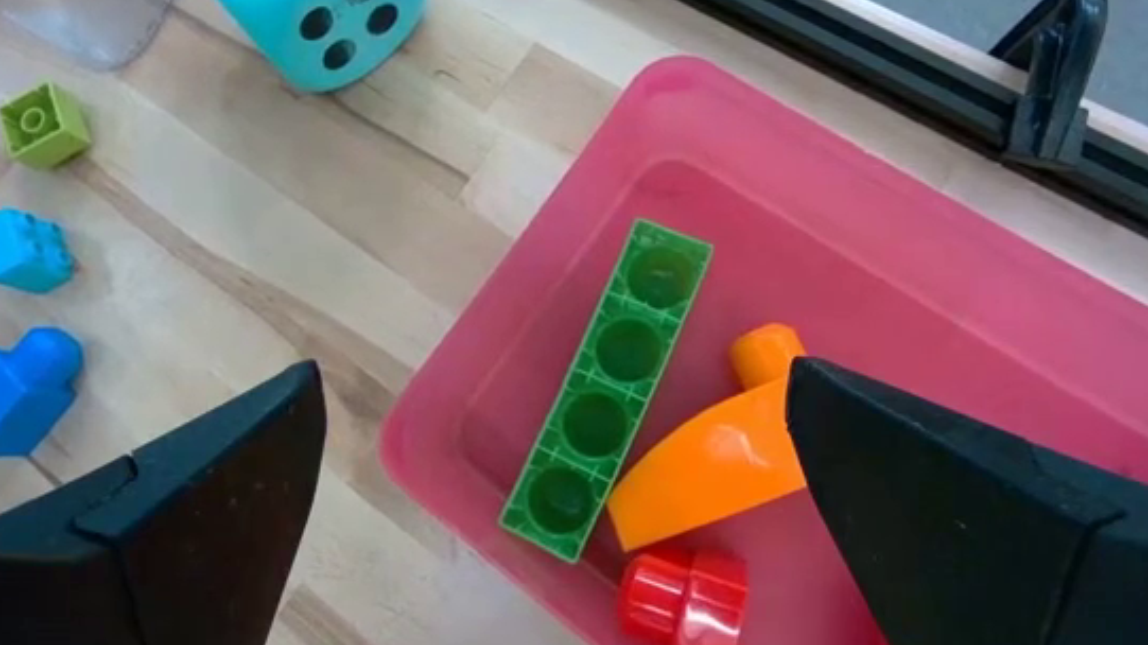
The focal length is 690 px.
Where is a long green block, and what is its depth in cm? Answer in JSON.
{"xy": [605, 408], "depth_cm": 25.8}
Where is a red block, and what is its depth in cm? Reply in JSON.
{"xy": [684, 599], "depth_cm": 21.4}
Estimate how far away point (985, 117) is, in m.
0.28
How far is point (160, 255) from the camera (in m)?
0.34
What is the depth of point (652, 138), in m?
0.31
